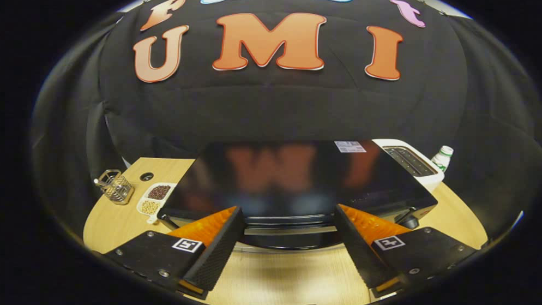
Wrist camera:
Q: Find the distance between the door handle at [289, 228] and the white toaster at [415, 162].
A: around 384 millimetres
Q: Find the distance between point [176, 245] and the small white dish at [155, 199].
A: around 477 millimetres
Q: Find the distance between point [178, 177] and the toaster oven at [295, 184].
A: around 501 millimetres
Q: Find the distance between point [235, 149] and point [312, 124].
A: around 439 millimetres
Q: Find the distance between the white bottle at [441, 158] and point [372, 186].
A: around 343 millimetres
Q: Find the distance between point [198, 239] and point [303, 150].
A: around 255 millimetres
